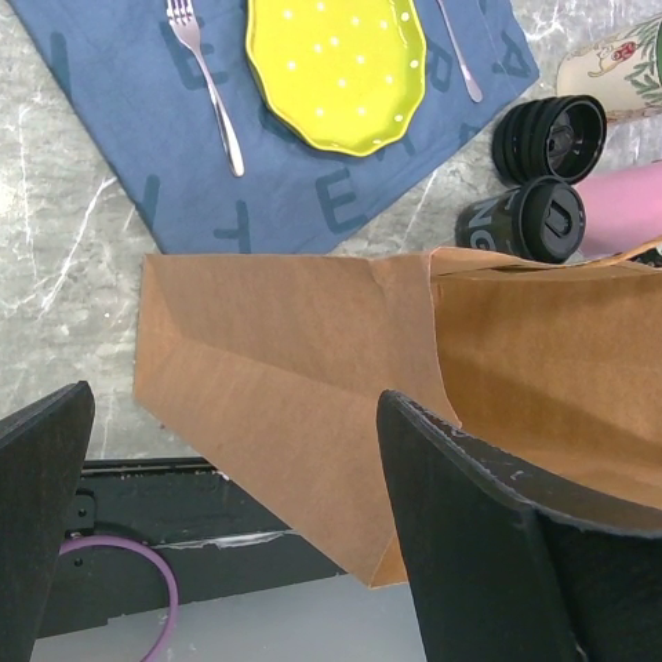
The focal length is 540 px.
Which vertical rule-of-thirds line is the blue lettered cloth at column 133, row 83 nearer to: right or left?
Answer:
left
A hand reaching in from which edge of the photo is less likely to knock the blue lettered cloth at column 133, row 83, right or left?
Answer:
right
